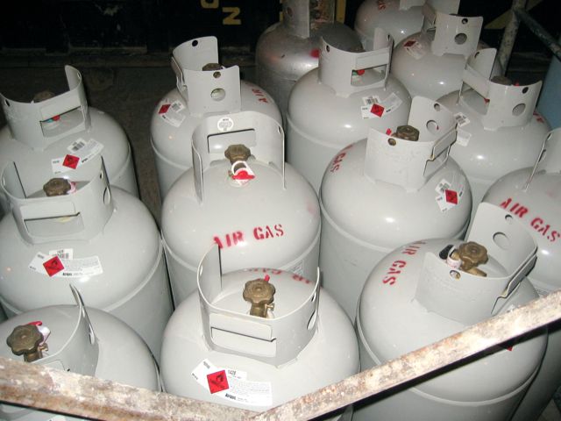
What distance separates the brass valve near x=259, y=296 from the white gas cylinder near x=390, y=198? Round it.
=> 0.5 m.
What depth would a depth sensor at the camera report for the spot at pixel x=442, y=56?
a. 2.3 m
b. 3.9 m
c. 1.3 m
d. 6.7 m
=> a.
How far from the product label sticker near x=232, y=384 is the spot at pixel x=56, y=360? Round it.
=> 0.3 m.
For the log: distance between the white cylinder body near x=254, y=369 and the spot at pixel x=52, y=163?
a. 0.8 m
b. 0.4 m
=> a.
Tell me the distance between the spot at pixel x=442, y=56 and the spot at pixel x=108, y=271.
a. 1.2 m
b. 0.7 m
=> a.
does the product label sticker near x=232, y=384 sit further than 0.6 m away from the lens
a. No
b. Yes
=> b.
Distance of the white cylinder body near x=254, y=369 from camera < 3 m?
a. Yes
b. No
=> a.
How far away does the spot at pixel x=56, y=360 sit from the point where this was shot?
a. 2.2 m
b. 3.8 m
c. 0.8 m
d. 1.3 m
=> d.
